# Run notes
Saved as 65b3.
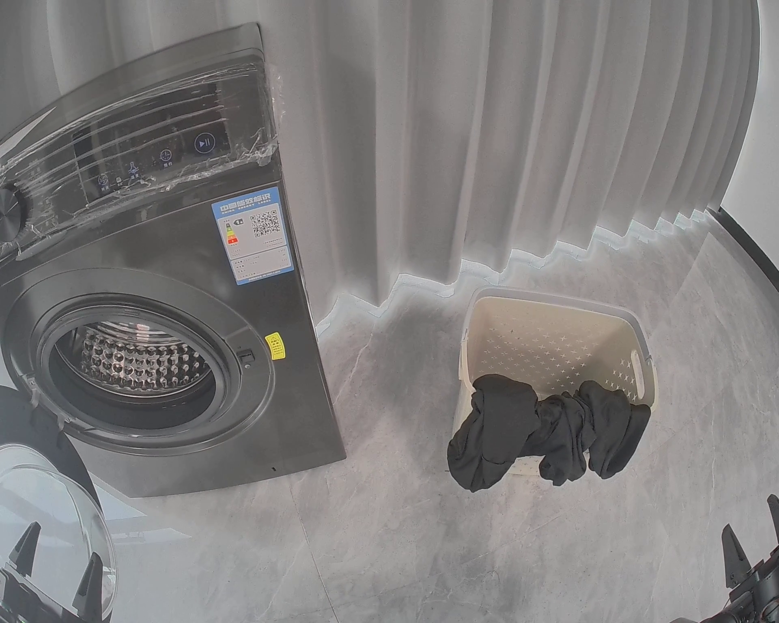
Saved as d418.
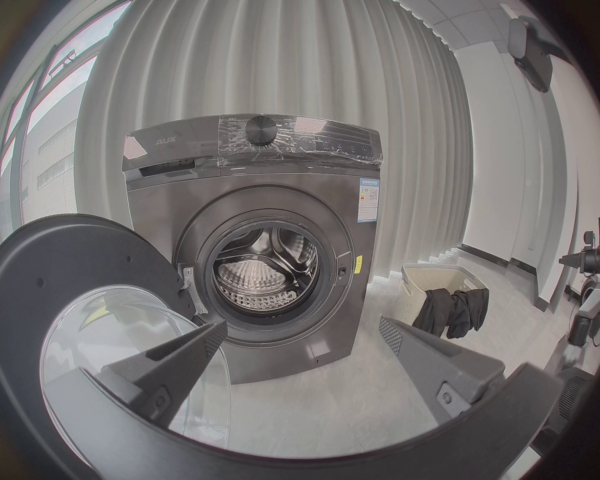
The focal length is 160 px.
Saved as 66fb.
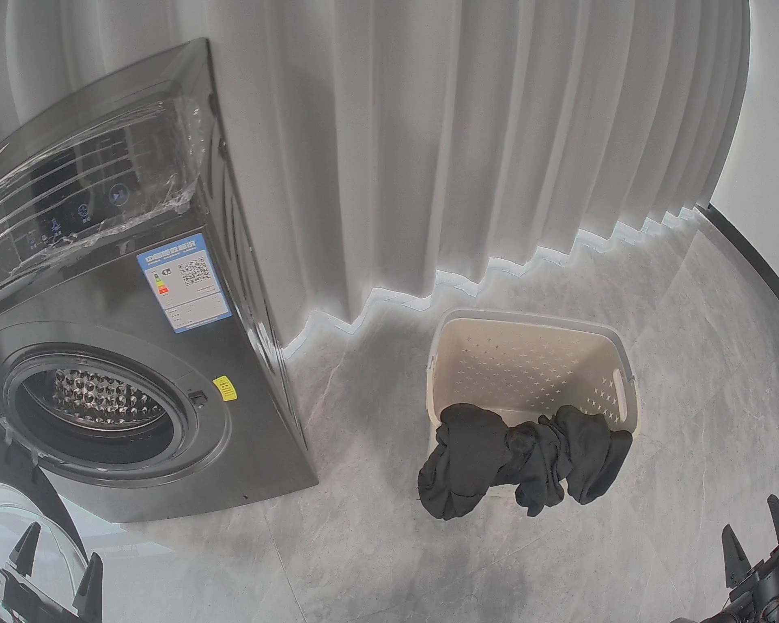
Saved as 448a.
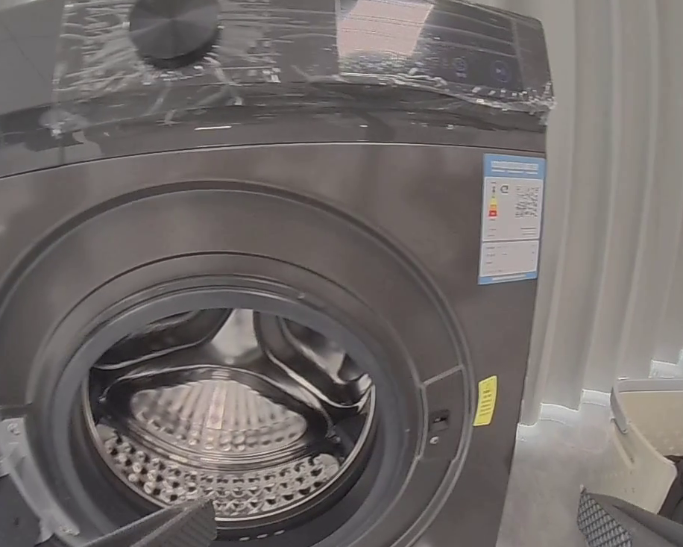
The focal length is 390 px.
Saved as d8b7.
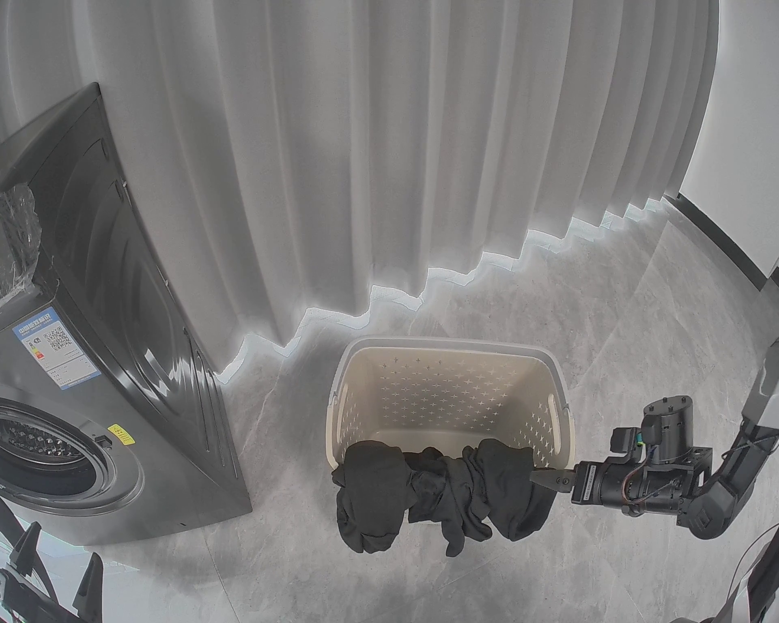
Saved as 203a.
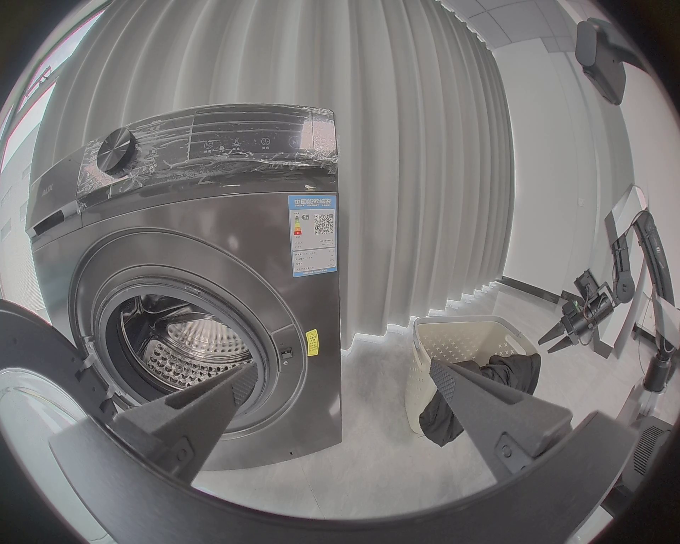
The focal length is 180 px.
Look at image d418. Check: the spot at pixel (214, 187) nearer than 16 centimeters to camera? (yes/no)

No

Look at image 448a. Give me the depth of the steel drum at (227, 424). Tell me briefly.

Roughly 58.9 centimeters from the viewpoint.

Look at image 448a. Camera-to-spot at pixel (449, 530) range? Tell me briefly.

Estimated at 38.0 centimeters.

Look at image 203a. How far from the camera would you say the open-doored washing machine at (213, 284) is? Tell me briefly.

About 21.6 centimeters.

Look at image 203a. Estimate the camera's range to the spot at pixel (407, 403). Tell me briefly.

It's 56.3 centimeters away.

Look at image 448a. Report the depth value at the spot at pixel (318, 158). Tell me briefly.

Depth: 26.4 centimeters.

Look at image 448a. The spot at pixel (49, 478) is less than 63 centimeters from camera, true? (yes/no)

Yes

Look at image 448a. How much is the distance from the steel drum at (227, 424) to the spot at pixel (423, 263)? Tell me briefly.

Roughly 45.7 centimeters in a straight line.

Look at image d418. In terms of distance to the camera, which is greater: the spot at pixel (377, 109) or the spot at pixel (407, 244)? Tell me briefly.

The spot at pixel (407, 244), it's more distant.

